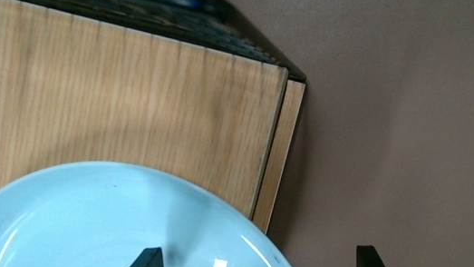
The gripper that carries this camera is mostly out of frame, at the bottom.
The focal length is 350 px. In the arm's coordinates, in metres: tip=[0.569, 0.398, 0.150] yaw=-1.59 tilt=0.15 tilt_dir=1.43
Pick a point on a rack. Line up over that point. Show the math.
Rack: at (127, 88)
Where the gripper would land: (260, 254)
Gap right in the image ≈ -0.057 m
Gap up in the image ≈ 0.078 m
Image right, in the arm's axes = (cos(yaw), sin(yaw)) = (cos(-1.59), sin(-1.59)) = (-0.019, -1.000)
Image up, in the arm's axes = (-sin(yaw), cos(yaw)) = (1.000, -0.019)
Move = gap right · image right + gap up · image up = -0.057 · (-0.019, -1.000) + 0.078 · (1.000, -0.019) = (0.079, 0.056) m
Target = tip + move = (0.569, 0.398) + (0.079, 0.056) = (0.648, 0.454) m
Distance to move = √(0.079² + 0.056²) = 0.097 m
Lined up already (within 0.02 m)? 0.097 ≥ 0.02, so no
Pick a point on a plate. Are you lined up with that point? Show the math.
Plate: at (99, 216)
Where the gripper would land: (260, 254)
Gap right in the image ≈ -0.067 m
Gap up in the image ≈ 0.023 m
Image right, in the arm's axes = (cos(yaw), sin(yaw)) = (cos(-1.59), sin(-1.59)) = (-0.019, -1.000)
Image up, in the arm's axes = (-sin(yaw), cos(yaw)) = (1.000, -0.019)
Move = gap right · image right + gap up · image up = -0.067 · (-0.019, -1.000) + 0.023 · (1.000, -0.019) = (0.024, 0.067) m
Target = tip + move = (0.569, 0.398) + (0.024, 0.067) = (0.593, 0.465) m
Distance to move = √(0.024² + 0.067²) = 0.071 m
Lined up (within 0.02 m)? 0.071 ≥ 0.02, so no
